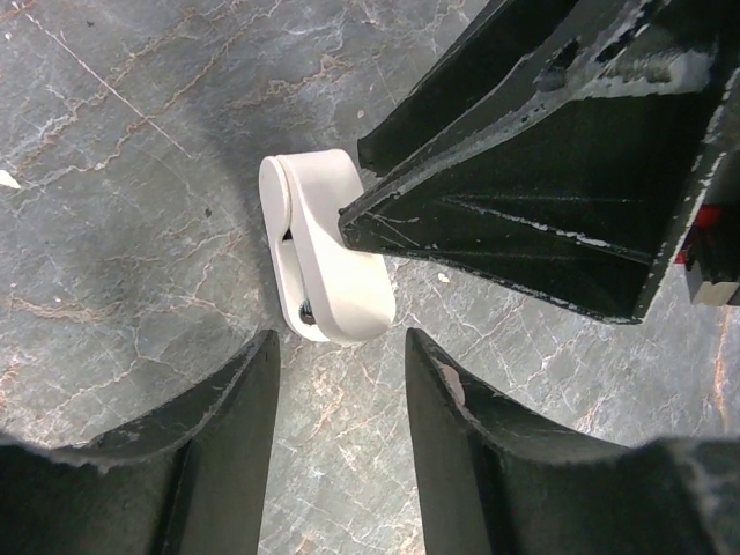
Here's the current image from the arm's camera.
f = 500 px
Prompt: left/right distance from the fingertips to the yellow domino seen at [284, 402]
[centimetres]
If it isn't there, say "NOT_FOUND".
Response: NOT_FOUND

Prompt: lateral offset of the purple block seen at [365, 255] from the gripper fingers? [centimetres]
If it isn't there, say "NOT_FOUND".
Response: NOT_FOUND

Prompt: Find a white stapler and give the pixel. If it isn't there, say "NOT_FOUND".
Response: [328, 250]

